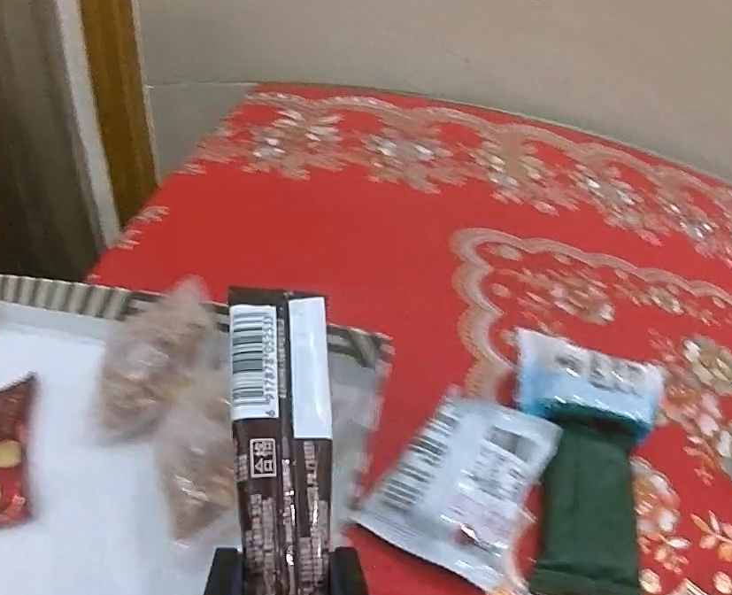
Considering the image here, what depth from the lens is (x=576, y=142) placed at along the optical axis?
0.60 m

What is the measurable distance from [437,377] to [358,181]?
213mm

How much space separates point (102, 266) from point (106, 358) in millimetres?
130

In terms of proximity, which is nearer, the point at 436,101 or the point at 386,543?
the point at 386,543

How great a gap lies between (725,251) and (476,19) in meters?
0.38

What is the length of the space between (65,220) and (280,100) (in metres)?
0.30

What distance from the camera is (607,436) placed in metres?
0.24

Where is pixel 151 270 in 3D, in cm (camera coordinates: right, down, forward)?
(-13.1, -2.0, 32.0)

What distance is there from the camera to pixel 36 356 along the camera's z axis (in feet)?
0.81

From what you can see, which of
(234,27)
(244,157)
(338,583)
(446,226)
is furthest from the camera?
(234,27)

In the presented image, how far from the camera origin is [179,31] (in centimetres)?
62.1

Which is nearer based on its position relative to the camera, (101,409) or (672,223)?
(101,409)

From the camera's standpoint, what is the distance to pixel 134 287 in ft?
1.01

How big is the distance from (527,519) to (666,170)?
569 mm

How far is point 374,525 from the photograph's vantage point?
198 millimetres

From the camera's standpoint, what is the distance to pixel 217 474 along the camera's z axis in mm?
181

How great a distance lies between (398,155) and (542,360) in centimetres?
28.6

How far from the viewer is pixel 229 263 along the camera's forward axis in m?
0.33

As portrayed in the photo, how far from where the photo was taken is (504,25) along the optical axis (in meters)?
0.60

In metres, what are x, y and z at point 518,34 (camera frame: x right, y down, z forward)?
(0.195, -0.334, 0.605)

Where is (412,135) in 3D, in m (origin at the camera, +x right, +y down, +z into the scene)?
(0.050, -0.163, 0.530)

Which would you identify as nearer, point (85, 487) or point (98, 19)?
point (85, 487)

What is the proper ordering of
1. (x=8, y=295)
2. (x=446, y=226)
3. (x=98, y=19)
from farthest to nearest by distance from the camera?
(x=98, y=19) > (x=446, y=226) > (x=8, y=295)
